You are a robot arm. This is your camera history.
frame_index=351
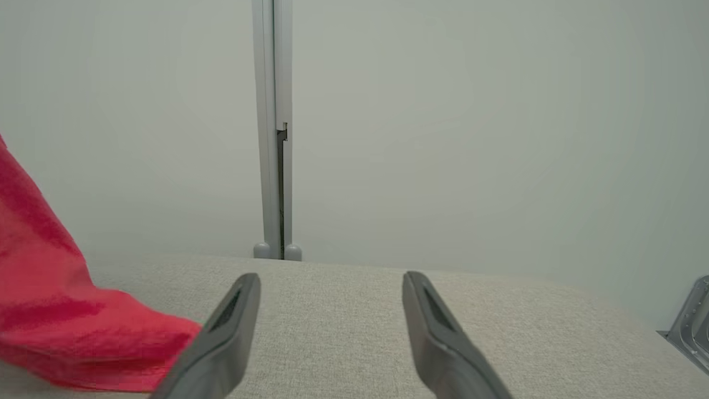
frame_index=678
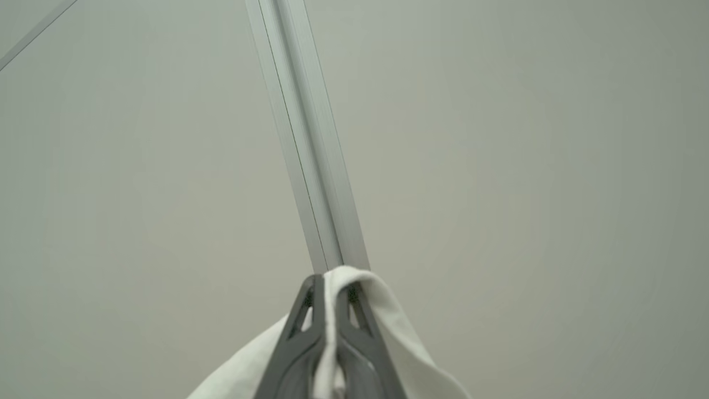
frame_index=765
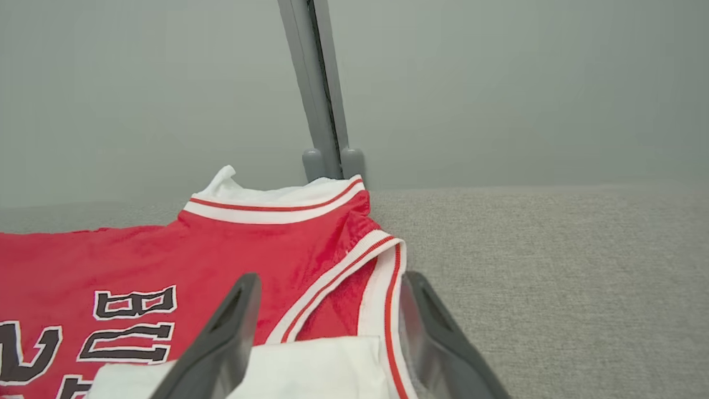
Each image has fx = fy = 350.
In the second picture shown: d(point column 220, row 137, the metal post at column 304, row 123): 4 inches
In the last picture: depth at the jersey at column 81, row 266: 10 inches
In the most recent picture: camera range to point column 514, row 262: 9 inches
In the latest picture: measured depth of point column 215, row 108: 23 inches
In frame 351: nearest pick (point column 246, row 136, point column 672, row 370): point column 672, row 370
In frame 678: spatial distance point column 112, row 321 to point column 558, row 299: 24 inches
